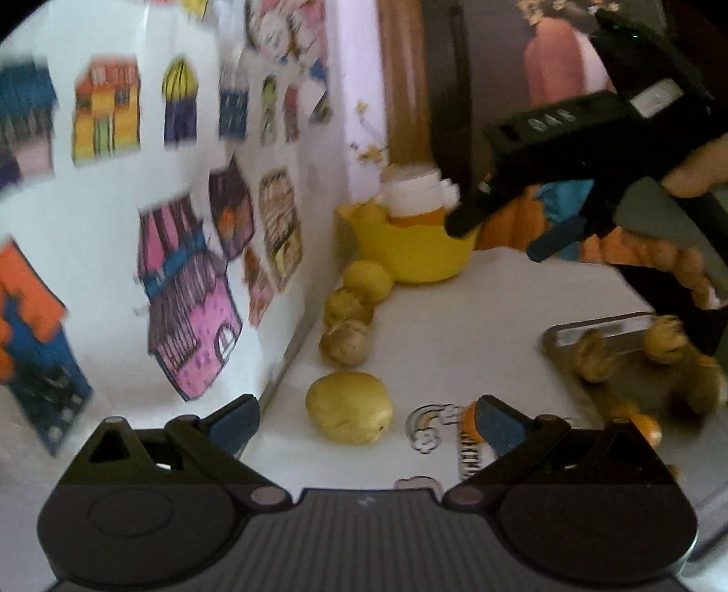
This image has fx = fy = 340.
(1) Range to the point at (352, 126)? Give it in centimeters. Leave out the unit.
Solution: 48.0
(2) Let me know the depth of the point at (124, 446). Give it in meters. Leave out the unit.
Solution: 0.068
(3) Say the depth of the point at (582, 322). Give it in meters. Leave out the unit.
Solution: 0.335
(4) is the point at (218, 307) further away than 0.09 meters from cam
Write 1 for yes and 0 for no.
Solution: 1
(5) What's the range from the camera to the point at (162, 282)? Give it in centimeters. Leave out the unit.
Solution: 15.2
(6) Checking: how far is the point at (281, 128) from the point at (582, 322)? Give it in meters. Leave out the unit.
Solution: 0.382
